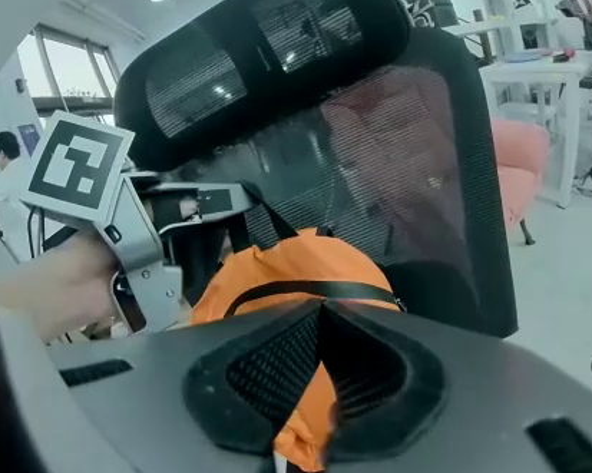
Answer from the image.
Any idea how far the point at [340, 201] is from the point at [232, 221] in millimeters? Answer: 143 mm.
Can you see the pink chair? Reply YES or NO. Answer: YES.
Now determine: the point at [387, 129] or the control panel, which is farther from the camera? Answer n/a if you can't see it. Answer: n/a
